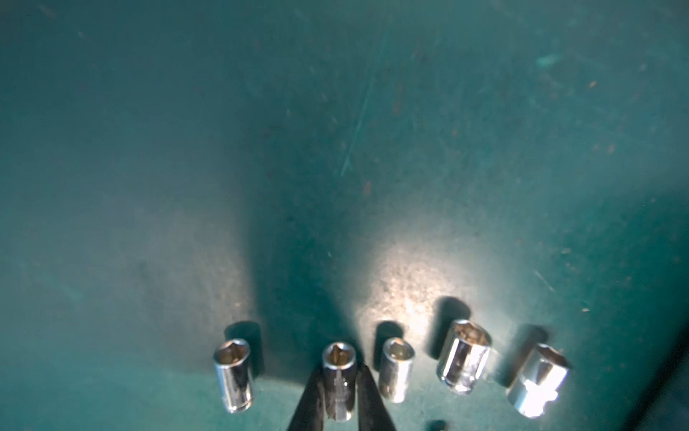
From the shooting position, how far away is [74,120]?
0.058 meters

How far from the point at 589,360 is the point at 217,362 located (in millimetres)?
148

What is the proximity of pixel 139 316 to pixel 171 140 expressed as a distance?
0.056 meters

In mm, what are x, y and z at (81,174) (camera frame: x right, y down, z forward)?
(-68, -12, 63)

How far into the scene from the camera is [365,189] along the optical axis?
69mm

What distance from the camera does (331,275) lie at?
7.8cm

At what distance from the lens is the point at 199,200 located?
0.067 metres

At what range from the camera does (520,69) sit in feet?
0.200

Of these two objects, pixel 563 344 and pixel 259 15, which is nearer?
pixel 259 15

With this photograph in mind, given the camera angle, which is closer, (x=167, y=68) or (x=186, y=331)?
(x=167, y=68)

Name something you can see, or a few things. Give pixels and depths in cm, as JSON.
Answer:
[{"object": "green tabletop", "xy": [336, 149], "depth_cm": 6.5}]

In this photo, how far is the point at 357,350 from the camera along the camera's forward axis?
0.297ft

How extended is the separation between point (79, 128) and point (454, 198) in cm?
10.0

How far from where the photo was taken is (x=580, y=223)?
7.8 cm

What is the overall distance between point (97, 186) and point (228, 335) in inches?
2.21

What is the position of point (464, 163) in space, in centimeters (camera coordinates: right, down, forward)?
(3.5, -1.6, 6.8)

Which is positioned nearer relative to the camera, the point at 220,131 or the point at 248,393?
the point at 220,131

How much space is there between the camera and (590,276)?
86mm
